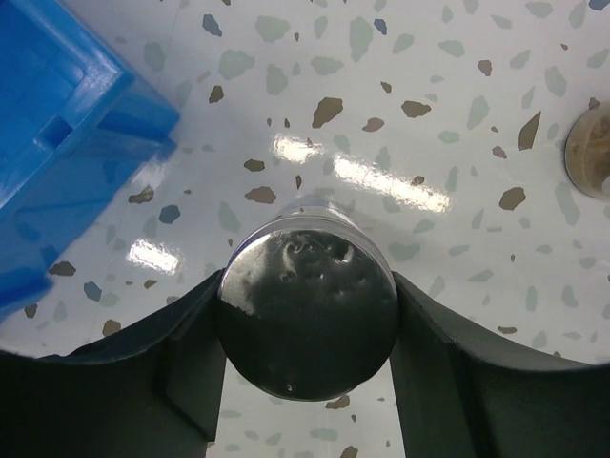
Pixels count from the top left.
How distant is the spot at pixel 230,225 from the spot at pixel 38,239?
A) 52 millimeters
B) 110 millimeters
B

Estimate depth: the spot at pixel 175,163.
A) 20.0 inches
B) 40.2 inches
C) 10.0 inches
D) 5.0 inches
C

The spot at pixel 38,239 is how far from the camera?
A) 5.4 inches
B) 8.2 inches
B

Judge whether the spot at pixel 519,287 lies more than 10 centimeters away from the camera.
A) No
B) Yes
B

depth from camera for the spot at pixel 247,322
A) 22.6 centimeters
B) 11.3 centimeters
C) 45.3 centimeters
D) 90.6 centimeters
B

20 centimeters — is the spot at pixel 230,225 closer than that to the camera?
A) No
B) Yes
A

